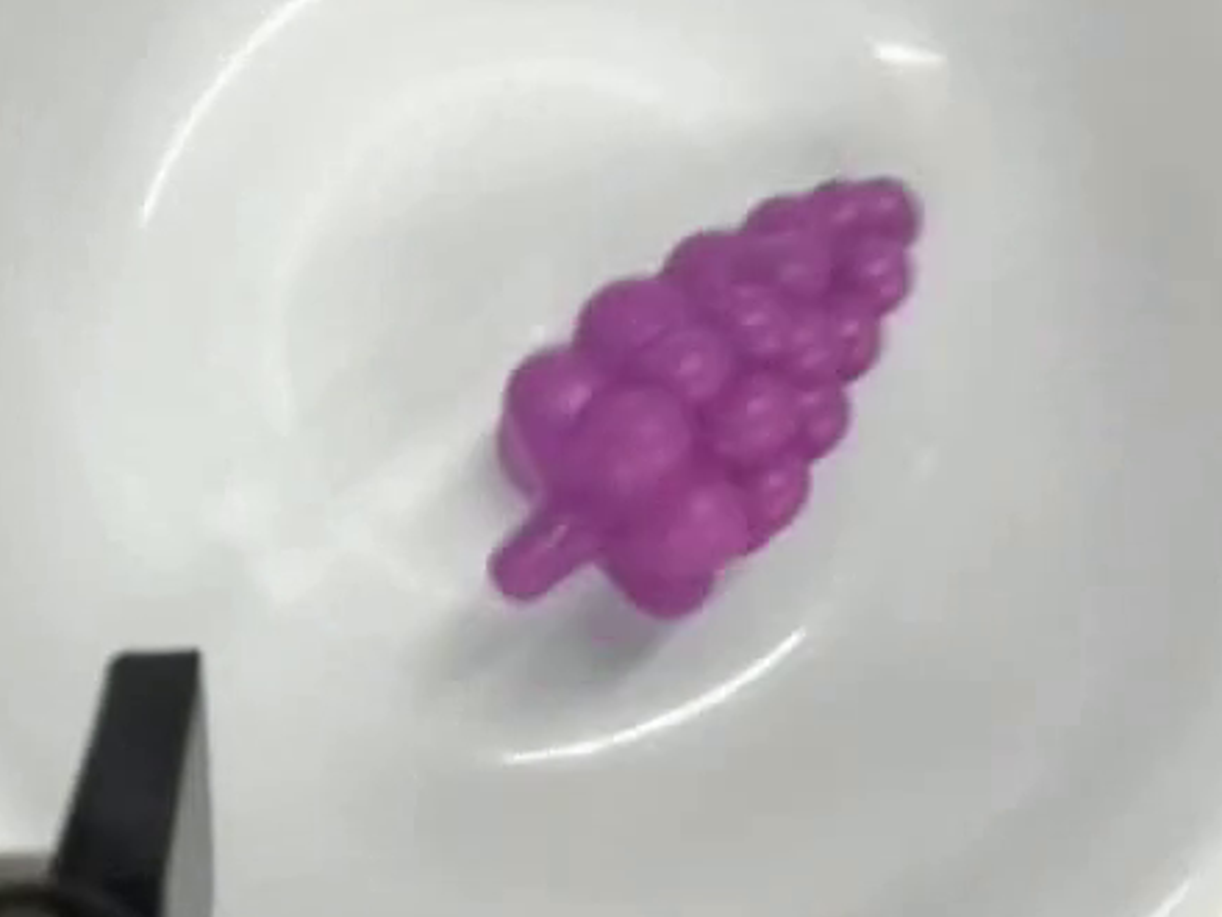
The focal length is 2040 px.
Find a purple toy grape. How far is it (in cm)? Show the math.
Position in the image: (704, 387)
Edge pixels: (498, 590), (915, 203)
Apparent size = √((915 − 498)² + (590 − 203)²) = 569 px
True size ≈ 8.1 cm
Depth = focal length × true size / apparent size = 2040 × 8.1 / 569 = 29.0 cm
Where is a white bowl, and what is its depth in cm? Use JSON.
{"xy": [23, 37], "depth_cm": 25.0}
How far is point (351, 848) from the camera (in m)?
0.287
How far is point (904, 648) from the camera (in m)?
0.299
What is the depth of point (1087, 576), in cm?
28.5
